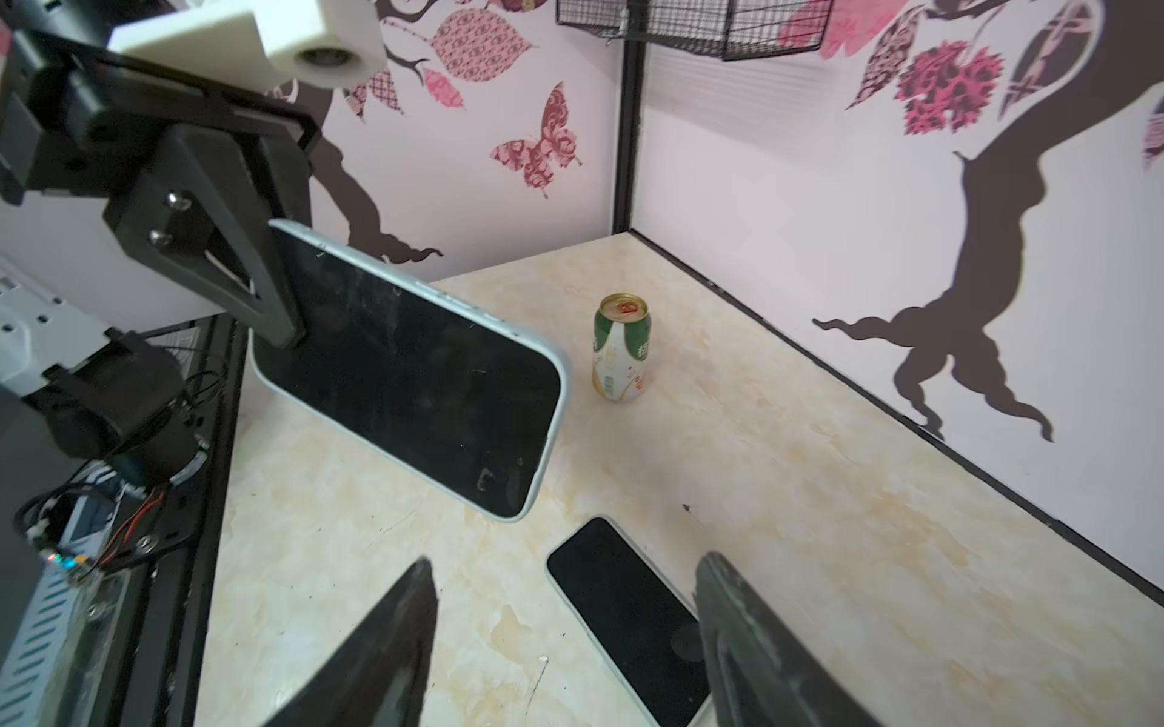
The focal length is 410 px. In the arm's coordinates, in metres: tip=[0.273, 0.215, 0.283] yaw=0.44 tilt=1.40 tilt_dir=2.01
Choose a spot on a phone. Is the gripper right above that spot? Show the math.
Phone: at (410, 377)
Where the gripper would land: below the picture
Offset right in the picture ≈ -0.065 m
Offset up in the picture ≈ 0.080 m
Picture right, in the arm's axes = (cos(yaw), sin(yaw)) = (cos(0.44), sin(0.44)) = (0.905, 0.426)
Picture up, in the arm's axes = (-sin(yaw), cos(yaw)) = (-0.426, 0.905)
Move = offset right × picture right + offset up × picture up = -0.065 × (0.905, 0.426) + 0.080 × (-0.426, 0.905) = (-0.093, 0.045) m
Target = tip + move = (0.273, 0.215) + (-0.093, 0.045) = (0.180, 0.260) m
Distance to move = √((-0.093)² + 0.045²) = 0.103 m
Lined up (within 0.02 m)? 0.103 ≥ 0.02, so no
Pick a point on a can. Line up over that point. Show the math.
Can: at (621, 355)
Where the gripper would land: below the picture
Offset right in the picture ≈ 0.062 m
Offset up in the picture ≈ 0.319 m
Picture right, in the arm's axes = (cos(yaw), sin(yaw)) = (cos(0.44), sin(0.44)) = (0.905, 0.426)
Picture up, in the arm's axes = (-sin(yaw), cos(yaw)) = (-0.426, 0.905)
Move = offset right × picture right + offset up × picture up = 0.062 × (0.905, 0.426) + 0.319 × (-0.426, 0.905) = (-0.080, 0.315) m
Target = tip + move = (0.273, 0.215) + (-0.080, 0.315) = (0.193, 0.530) m
Distance to move = √((-0.080)² + 0.315²) = 0.325 m
Lined up before the move (within 0.02 m)? 0.325 ≥ 0.02, so no
